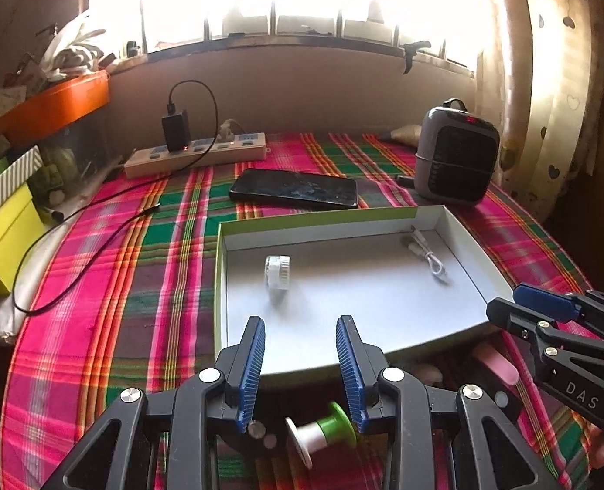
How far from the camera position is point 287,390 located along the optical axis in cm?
15.9

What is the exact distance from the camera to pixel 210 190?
0.352 m

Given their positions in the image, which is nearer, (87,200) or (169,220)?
(169,220)

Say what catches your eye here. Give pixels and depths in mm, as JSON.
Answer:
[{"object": "shallow box", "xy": [230, 242], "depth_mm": 253}, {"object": "white cap", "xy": [278, 271], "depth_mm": 209}, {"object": "green-and-white spool", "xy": [321, 432], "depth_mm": 121}, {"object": "plaid cloth", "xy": [94, 308], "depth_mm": 198}]

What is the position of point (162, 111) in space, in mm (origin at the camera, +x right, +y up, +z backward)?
(-296, 289, -471)

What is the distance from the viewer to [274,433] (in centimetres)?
13.2

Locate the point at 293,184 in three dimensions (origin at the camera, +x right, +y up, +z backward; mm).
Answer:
(-11, 79, -345)

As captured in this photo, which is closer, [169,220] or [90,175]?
[169,220]

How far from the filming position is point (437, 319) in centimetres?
20.4

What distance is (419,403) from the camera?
0.060 m

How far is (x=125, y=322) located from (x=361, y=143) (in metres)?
0.513

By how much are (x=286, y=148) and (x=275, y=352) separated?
0.389 m

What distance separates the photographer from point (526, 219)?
1.135ft

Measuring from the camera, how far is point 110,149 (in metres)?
0.474

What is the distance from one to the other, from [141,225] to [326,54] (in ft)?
1.606

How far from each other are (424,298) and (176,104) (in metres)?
0.570

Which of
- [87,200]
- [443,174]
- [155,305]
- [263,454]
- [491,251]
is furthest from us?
[87,200]

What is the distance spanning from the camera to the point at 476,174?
305mm
